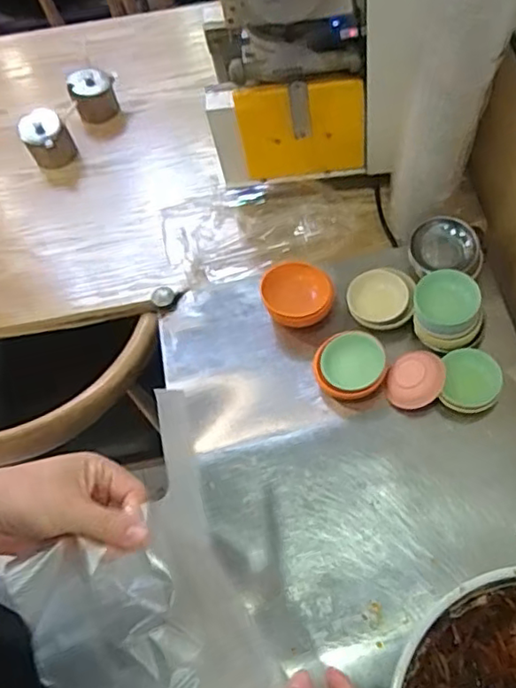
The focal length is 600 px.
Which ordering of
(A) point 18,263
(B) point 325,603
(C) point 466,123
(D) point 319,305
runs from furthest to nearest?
(A) point 18,263 > (D) point 319,305 > (C) point 466,123 > (B) point 325,603

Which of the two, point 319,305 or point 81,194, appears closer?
point 319,305

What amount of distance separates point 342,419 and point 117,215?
0.531 m

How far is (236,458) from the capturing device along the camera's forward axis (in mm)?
782

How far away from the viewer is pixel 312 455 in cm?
76.1

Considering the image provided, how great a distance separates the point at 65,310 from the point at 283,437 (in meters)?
0.416

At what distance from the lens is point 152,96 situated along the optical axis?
1220 millimetres

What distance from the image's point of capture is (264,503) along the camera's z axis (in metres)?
0.743

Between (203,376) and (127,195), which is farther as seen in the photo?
(127,195)

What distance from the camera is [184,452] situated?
19.25 inches

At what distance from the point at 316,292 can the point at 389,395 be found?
177 mm

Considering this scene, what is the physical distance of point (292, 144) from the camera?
0.928 metres

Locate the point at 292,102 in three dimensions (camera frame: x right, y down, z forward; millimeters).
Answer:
(53, -328, 869)

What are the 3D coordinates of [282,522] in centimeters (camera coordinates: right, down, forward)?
(3.2, 22.1, 72.6)

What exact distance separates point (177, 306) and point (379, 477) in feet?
1.266

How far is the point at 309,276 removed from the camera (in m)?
0.849

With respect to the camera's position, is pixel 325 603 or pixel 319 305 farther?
pixel 319 305

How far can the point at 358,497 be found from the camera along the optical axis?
0.724 m

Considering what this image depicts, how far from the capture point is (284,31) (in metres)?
0.867

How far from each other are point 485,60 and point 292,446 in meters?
0.506

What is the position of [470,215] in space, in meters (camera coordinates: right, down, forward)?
(0.343, -0.203, 0.958)

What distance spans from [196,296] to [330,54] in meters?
0.370

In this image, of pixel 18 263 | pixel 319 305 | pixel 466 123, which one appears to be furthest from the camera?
pixel 18 263
